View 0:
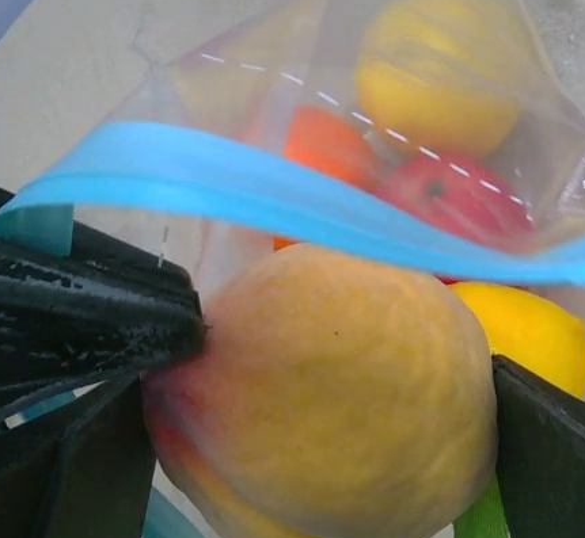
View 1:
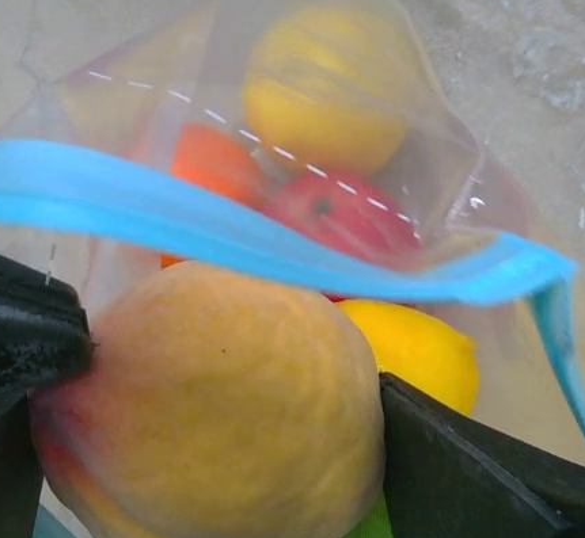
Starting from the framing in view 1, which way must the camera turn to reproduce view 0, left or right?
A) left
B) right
A)
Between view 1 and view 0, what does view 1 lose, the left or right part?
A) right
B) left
B)
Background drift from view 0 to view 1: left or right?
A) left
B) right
A)
